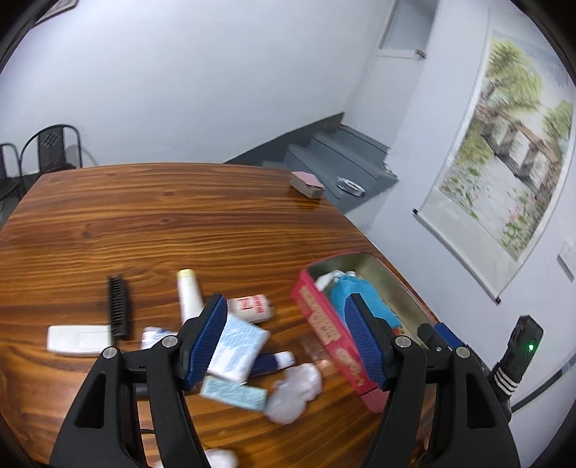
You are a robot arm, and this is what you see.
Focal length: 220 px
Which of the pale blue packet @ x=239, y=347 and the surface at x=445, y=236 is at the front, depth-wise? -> pale blue packet @ x=239, y=347
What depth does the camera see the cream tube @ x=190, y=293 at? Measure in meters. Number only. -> 0.26
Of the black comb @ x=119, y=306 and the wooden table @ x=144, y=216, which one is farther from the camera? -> wooden table
